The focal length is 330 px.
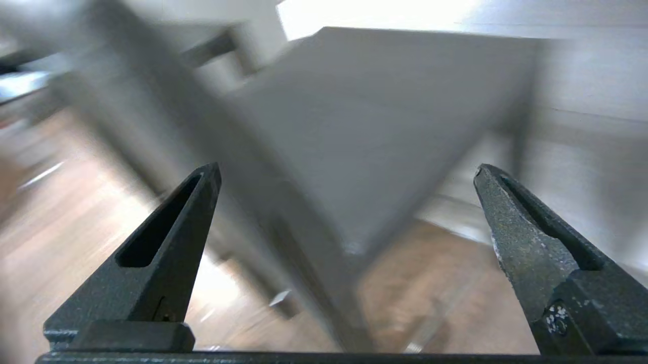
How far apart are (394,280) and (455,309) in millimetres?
154

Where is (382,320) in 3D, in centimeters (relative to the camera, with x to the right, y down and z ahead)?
(12.7, 32.9, 76.6)

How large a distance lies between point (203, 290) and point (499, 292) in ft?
2.626

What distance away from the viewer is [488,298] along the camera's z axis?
74.2cm

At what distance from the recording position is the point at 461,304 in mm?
748

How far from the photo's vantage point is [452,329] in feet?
2.349

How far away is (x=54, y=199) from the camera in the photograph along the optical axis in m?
1.700

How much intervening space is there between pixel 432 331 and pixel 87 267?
1.314m

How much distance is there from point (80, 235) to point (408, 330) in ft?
4.788

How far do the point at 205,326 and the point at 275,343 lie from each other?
0.737 feet

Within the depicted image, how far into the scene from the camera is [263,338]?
80.8 centimetres

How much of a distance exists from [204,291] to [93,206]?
3.250ft

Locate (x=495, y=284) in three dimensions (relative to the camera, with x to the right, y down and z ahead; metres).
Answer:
(0.391, 0.242, 0.760)

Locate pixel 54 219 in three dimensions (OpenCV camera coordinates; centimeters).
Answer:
(-134.6, 18.9, 157.1)

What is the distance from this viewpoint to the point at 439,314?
0.746m

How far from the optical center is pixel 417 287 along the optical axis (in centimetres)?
80.1

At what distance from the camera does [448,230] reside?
88.8 cm

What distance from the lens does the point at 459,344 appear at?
69.3 centimetres
